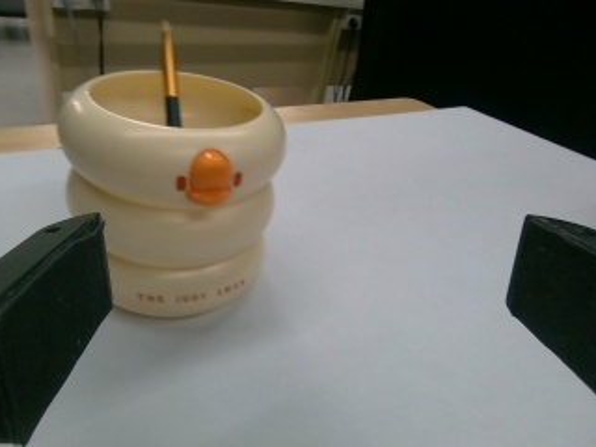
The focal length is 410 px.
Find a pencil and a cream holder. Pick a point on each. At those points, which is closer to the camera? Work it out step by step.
Pencil: at (172, 88), depth ≈ 20.6 cm
Cream holder: at (174, 181), depth ≈ 15.4 cm
Depths: 15.4 < 20.6
Closer to the camera: cream holder
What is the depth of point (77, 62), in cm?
139.6
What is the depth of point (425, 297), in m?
0.251
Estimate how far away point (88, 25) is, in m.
1.339
